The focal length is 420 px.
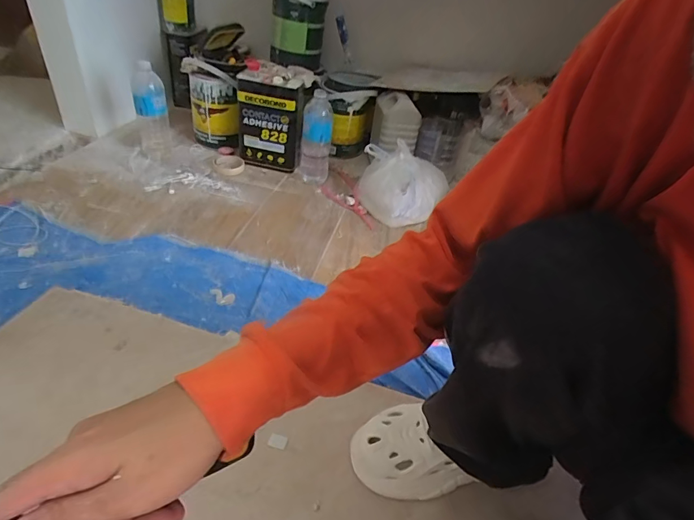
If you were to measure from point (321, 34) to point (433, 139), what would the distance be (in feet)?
1.598

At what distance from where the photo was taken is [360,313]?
305mm

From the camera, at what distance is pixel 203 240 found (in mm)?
940

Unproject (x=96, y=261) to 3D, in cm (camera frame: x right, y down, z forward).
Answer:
(-50.0, 0.4, 83.9)

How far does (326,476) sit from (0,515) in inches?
14.95

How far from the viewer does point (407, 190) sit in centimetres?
104.6

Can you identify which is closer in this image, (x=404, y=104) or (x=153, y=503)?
(x=153, y=503)

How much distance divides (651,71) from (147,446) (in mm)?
323

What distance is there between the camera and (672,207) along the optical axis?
0.744 ft

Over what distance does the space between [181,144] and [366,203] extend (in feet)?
2.003

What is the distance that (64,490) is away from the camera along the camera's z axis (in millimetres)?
208

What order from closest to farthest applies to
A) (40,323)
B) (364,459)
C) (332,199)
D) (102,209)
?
(364,459), (40,323), (102,209), (332,199)

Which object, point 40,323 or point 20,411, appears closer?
point 20,411

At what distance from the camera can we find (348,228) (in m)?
1.054

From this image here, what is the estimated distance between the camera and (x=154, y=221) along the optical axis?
0.945m

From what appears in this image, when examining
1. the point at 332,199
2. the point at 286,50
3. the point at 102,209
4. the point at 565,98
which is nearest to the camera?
the point at 565,98

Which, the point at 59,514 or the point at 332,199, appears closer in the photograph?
the point at 59,514

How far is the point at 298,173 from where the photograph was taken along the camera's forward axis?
48.98 inches

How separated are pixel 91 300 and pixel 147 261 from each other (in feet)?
0.512

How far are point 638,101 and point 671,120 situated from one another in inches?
0.77

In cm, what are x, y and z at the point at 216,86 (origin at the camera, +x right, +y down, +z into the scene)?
(-36.0, -48.0, 116.1)

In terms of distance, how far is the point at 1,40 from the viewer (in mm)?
1682

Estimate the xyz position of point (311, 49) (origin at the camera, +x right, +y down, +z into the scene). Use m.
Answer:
(-0.111, -0.664, 1.326)
